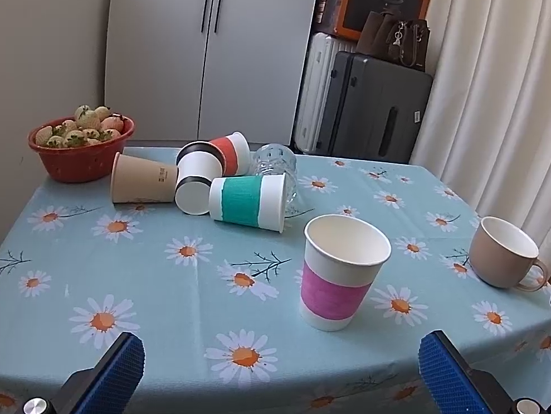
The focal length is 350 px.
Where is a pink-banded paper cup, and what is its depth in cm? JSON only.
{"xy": [336, 285], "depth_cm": 28.2}
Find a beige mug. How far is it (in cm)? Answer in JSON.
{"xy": [503, 253], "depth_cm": 38.3}
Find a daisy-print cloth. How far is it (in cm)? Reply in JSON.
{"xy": [243, 389], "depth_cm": 25.7}
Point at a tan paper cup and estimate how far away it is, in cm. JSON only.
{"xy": [137, 179], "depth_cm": 41.7}
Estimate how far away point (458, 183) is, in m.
1.238
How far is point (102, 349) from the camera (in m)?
0.254
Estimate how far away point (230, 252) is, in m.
0.398
